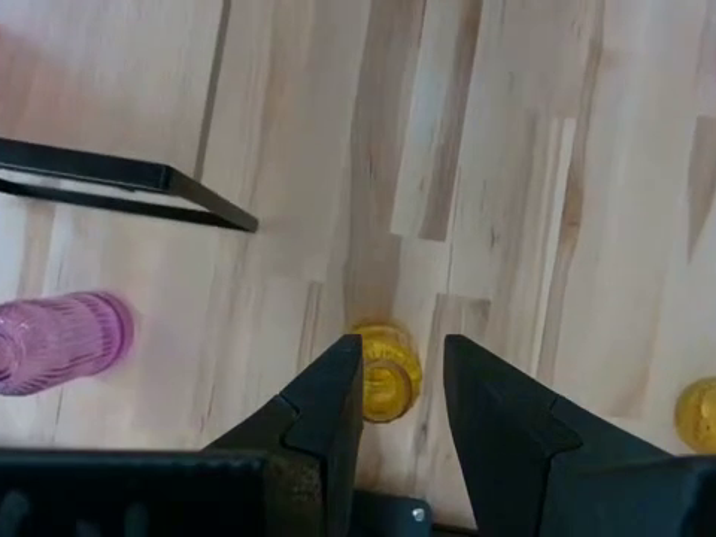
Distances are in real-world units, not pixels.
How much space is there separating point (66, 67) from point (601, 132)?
14.39 inches

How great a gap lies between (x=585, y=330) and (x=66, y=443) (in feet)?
1.391

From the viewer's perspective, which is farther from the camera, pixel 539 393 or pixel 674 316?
pixel 674 316

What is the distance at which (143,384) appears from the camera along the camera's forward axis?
1.265 feet

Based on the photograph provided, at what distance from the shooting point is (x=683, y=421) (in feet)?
1.196

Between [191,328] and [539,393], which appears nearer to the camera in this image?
[539,393]

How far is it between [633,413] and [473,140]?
0.251 m

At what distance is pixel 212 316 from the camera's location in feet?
1.263

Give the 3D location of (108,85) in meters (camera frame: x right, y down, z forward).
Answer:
(-0.123, -0.090, 0.239)

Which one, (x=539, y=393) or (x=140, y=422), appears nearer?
(x=539, y=393)

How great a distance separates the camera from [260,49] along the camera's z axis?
0.386 metres

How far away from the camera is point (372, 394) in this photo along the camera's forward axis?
277 mm

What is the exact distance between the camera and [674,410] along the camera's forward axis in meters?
0.374

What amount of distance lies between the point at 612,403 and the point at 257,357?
284 mm

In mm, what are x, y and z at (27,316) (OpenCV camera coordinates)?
(-202, 30, 296)

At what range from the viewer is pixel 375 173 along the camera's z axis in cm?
38.3

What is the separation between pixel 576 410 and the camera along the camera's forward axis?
0.224 feet
